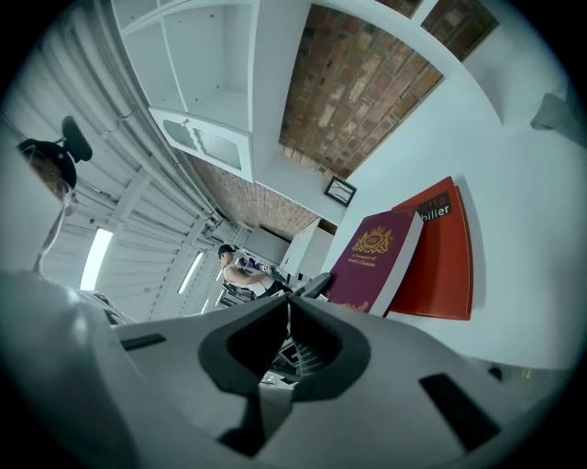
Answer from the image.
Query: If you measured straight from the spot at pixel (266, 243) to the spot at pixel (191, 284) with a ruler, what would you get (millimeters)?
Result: 3043
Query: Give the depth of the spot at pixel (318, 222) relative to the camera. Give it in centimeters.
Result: 129.9
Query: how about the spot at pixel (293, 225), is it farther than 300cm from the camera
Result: No
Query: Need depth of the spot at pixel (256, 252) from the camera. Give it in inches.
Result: 99.6
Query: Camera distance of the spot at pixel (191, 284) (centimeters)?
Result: 348.4
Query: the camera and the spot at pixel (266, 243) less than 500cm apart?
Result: Yes
